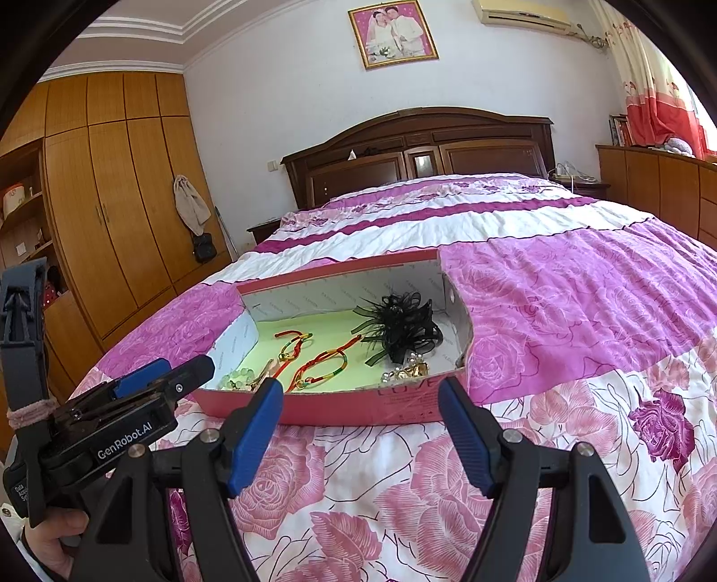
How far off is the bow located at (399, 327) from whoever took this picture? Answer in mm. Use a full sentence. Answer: The bow located at (399, 327) lies at roughly 264 millimeters from the camera.
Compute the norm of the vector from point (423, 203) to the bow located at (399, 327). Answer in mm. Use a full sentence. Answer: A string stretched from point (423, 203) to the bow located at (399, 327) would measure 944 millimeters.
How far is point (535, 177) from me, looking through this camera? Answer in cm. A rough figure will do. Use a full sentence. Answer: Looking through the camera, point (535, 177) is about 141 centimeters away.
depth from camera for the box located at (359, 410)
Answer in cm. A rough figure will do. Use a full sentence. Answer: The box located at (359, 410) lies at roughly 20 centimeters from the camera.
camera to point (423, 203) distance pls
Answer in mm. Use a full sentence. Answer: Point (423, 203) appears at a camera distance of 1055 millimeters.
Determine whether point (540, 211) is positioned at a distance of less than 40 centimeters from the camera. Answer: no
